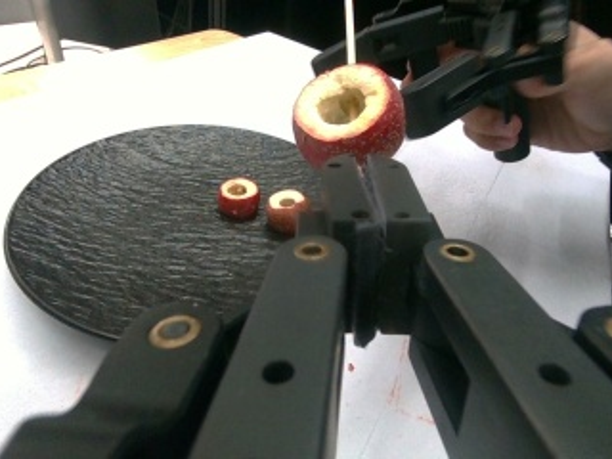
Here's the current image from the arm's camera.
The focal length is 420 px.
Work out how far pixel (134,54) is from the camera's viewpoint.
=> 0.51 m
Estimate how far from the lens pixel (465,238) is.
=> 0.31 m
Pixel (60,341) closer than 0.5 m to the lens? Reply YES or NO.
=> YES
Find the depth of pixel (440,381).
=> 0.08 m
What's the distance from my viewpoint to pixel (582,56)?
=> 0.23 m
Calculate the distance from pixel (60,341) to pixel (465,238).
=> 0.27 m
